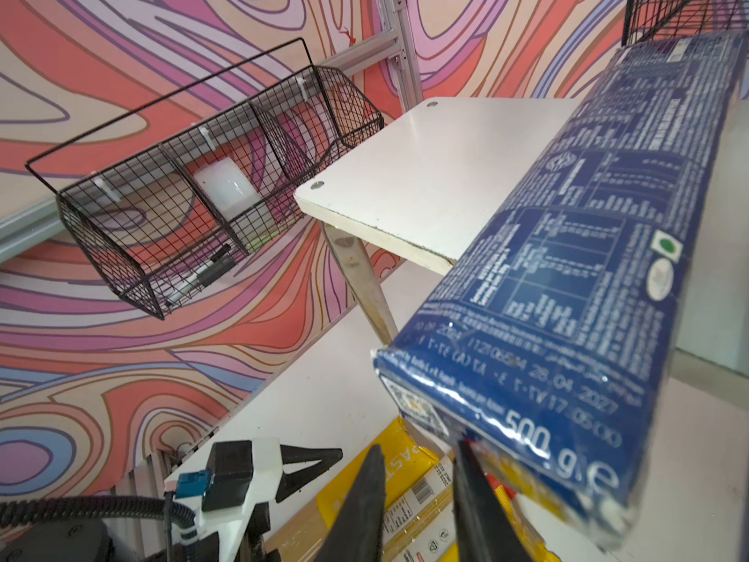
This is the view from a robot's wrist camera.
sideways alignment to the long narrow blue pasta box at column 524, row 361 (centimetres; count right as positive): 2.8
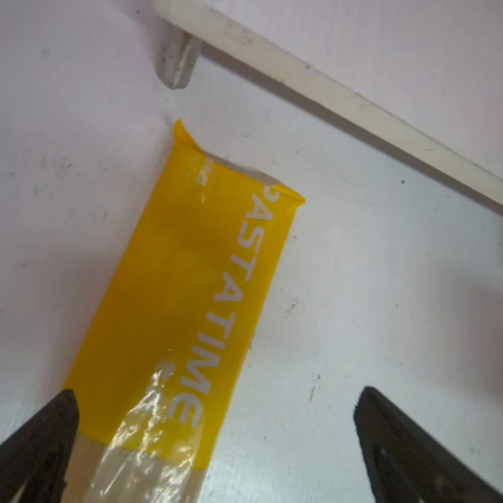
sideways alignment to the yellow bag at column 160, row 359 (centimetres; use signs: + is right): -2.4
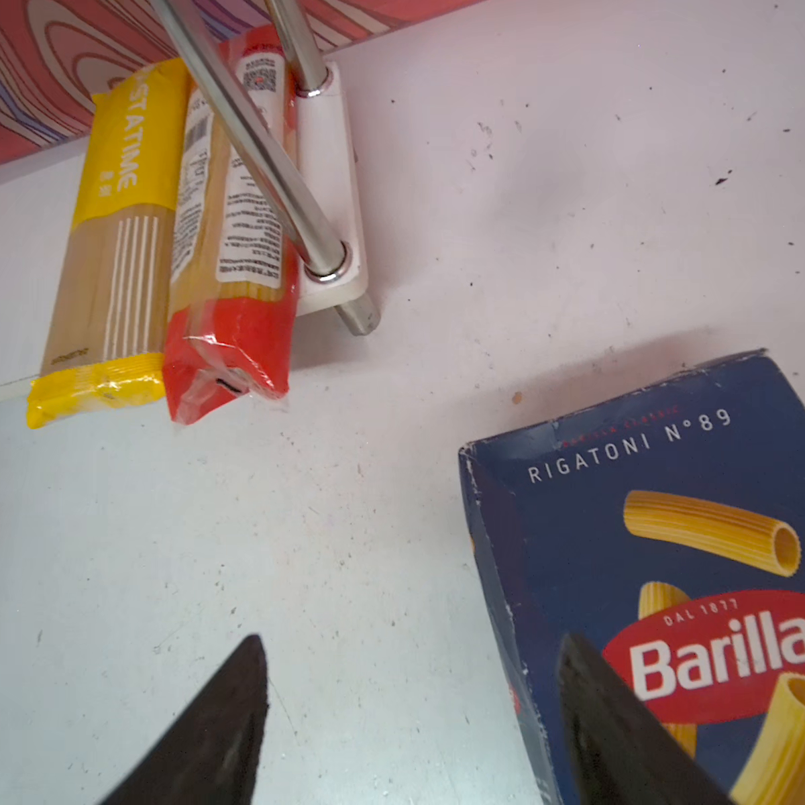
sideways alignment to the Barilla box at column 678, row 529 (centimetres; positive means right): 11.4
